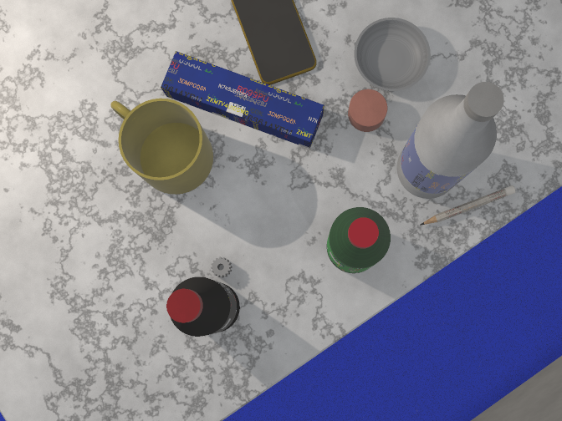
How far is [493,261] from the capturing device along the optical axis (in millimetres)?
1608

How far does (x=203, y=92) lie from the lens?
0.897 meters

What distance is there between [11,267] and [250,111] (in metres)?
0.342

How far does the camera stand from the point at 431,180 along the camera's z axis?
31.51 inches

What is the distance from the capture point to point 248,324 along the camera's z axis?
898 mm

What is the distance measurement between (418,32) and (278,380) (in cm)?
45.3

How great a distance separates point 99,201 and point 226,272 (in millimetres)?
180

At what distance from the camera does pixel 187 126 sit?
929 millimetres

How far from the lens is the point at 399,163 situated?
89.3 cm

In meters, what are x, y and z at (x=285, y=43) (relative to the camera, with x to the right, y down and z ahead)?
(0.006, -0.206, 0.935)

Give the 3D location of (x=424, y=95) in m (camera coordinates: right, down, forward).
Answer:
(0.178, -0.143, 0.929)

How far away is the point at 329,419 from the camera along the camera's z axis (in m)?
1.575

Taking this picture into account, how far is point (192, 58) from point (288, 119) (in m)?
0.137

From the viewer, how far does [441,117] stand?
700 millimetres

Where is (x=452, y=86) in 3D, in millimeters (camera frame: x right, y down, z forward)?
(213, -154, 929)

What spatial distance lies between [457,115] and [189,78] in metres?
0.362

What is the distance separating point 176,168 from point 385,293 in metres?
0.295

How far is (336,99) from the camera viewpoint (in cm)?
93.2
